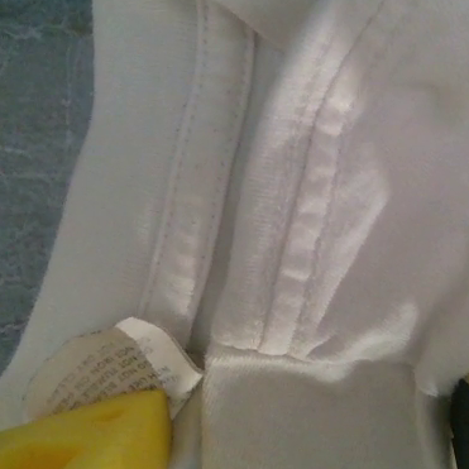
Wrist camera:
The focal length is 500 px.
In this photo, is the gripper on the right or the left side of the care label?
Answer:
Right
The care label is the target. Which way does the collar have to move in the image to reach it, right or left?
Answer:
Left
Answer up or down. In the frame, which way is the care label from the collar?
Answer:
Down
